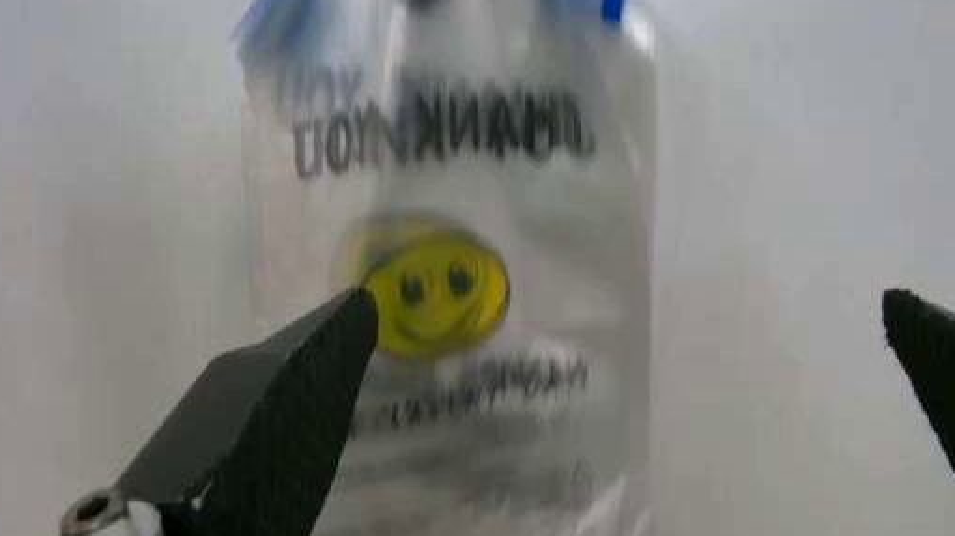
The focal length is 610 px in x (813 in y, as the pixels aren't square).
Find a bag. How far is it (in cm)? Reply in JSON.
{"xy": [447, 142], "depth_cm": 41.3}
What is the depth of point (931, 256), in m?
0.444
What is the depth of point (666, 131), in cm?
44.7
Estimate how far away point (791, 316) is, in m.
0.465
